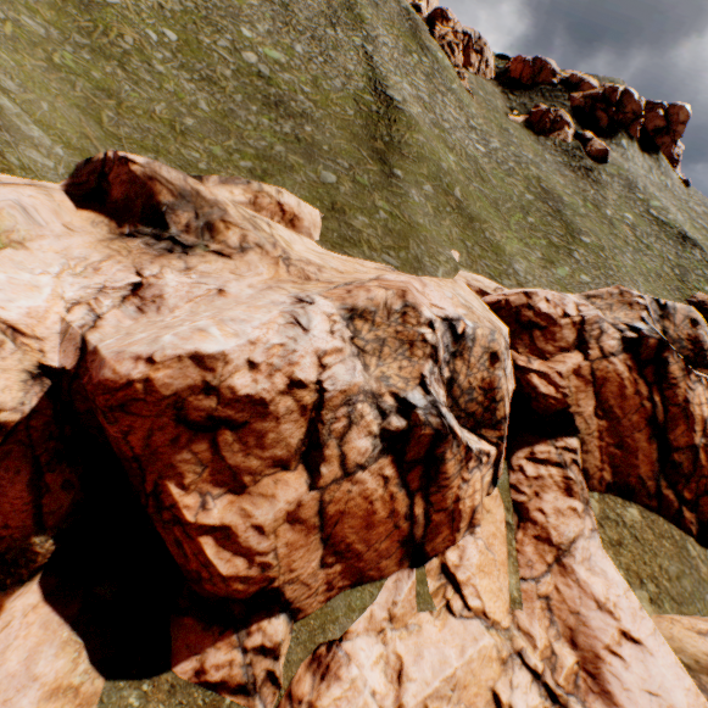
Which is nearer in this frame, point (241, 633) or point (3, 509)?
point (3, 509)

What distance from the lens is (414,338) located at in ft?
42.5

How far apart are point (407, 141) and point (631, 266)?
1014 inches

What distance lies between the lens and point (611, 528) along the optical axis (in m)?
18.1

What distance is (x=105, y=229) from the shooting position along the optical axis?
53.4 ft

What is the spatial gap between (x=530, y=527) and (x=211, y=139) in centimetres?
2782

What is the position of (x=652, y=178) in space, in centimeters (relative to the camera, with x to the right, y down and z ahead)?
(4423, -2588, 5748)

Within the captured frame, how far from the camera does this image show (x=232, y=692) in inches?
402

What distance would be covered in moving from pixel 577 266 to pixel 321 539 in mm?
33861

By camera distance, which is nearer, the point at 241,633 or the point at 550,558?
the point at 241,633

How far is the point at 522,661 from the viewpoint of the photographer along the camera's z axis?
41.3 ft

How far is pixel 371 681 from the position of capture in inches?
410

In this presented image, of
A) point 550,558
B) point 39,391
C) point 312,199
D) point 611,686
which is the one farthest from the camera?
point 312,199

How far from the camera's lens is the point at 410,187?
100 ft

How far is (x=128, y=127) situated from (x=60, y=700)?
970 inches

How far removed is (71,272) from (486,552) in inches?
709

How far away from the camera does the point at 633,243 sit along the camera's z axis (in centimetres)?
4361

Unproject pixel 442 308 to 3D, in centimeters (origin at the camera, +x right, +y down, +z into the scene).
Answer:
(333, -166, 1454)

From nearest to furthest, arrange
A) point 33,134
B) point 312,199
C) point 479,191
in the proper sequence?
point 33,134 → point 312,199 → point 479,191

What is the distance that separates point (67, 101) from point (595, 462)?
31.6 metres

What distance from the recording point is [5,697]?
8402 millimetres

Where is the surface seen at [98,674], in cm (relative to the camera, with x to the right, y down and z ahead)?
(-633, 795, 958)
